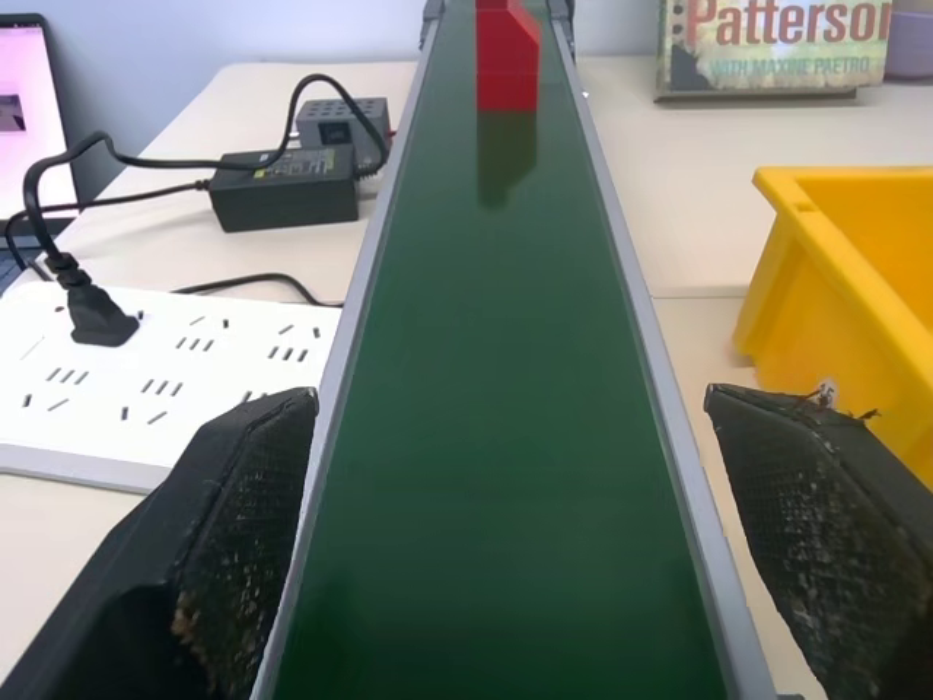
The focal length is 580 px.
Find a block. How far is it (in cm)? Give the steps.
Position in the image: (509, 60)
Edge pixels: (477, 55), (540, 55)
Size in pixels = 540 - 477 = 63 px
Physical size: about 3.0 cm
Distance from the camera = focal length * physical size / size in pixels = 580 * 3.0 / 63 = 27.6 cm
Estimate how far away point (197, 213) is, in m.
0.38
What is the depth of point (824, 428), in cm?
7.4
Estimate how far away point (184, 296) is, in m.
0.27
